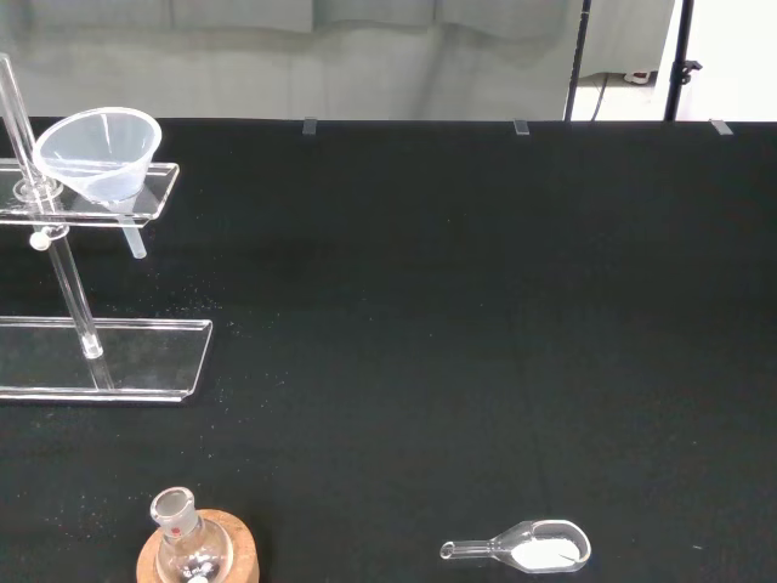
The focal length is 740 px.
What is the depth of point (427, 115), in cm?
151.2
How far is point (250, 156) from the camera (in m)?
0.972
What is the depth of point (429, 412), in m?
0.646
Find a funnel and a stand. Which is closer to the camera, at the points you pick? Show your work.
Funnel: pixel (98, 153), depth: about 56.8 cm
Stand: pixel (108, 371), depth: about 66.9 cm
Depths: 56.8 < 66.9
Answer: funnel
